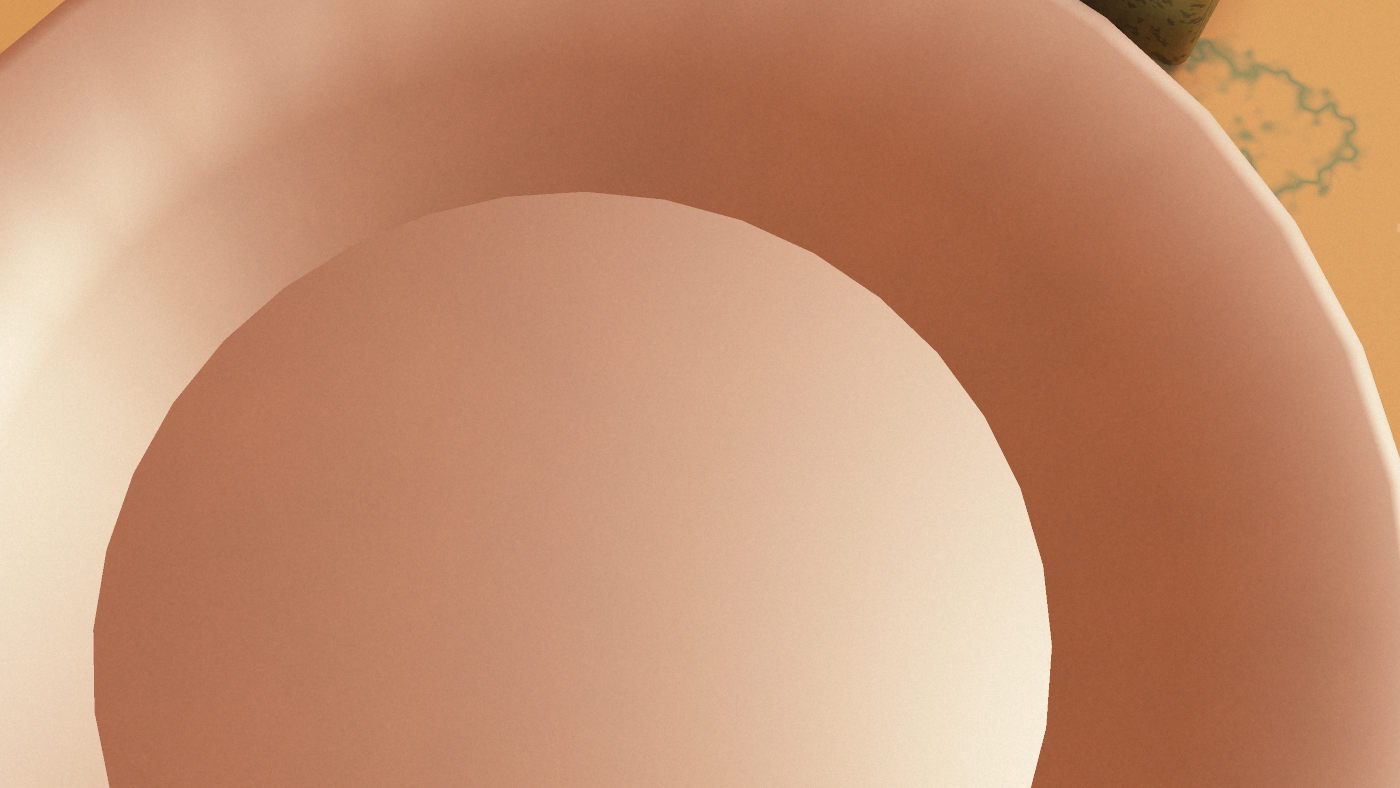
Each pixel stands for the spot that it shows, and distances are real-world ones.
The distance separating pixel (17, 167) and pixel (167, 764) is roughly 0.095 meters.
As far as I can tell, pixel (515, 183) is 0.512 meters from the camera.
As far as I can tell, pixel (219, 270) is 0.505 meters from the camera.
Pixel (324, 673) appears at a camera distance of 0.488 meters.
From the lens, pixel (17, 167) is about 0.499 meters away.
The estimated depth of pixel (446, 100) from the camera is 0.511 meters.
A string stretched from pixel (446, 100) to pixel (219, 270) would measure 0.044 meters.
